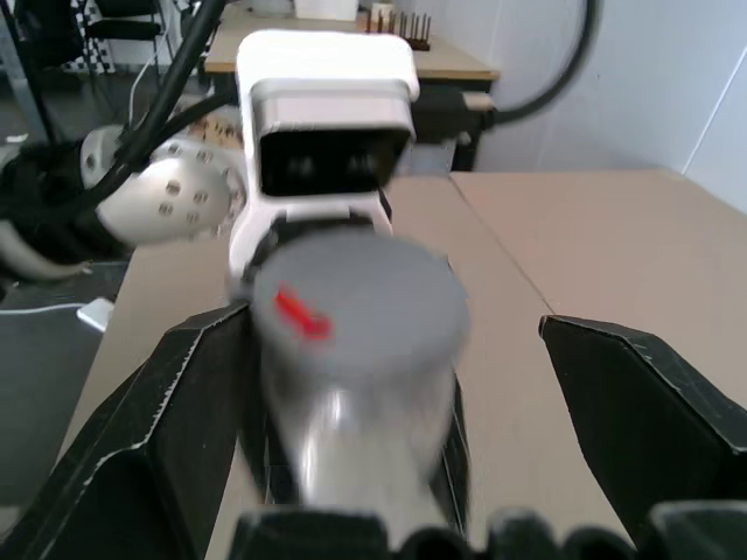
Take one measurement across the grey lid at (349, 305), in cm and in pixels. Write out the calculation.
Real size ≈ 4.3 cm
Edges: (255, 320), (462, 288)
Apparent size = √((462 − 255)² + (320 − 288)²) = 209 px
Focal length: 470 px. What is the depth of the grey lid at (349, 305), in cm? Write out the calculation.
Depth = focal length × real size / apparent size = 470 × 4.3 / 209 = 9.7 cm
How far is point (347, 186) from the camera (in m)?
0.140
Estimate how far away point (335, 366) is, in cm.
7.8
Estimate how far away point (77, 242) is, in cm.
22.5
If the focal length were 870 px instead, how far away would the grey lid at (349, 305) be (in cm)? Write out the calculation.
Depth = focal length × real size / apparent size = 870 × 4.3 / 209 = 17.9 cm
